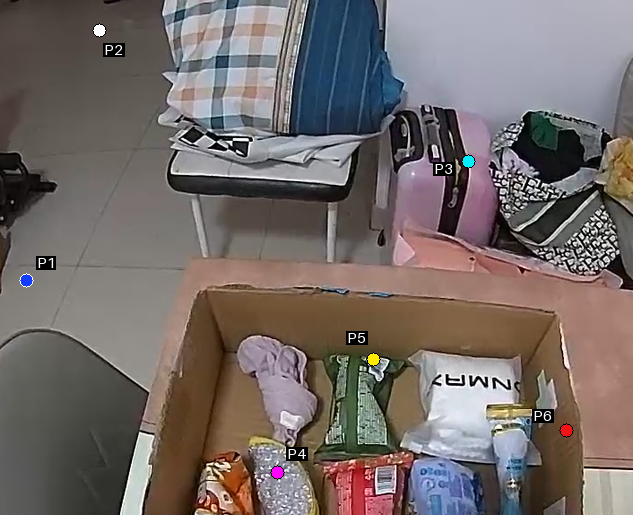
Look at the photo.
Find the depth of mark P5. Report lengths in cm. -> 52.1
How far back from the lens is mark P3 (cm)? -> 113.4
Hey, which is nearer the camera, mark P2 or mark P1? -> mark P1
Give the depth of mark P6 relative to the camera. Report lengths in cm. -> 41.0
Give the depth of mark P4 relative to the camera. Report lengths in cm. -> 44.1
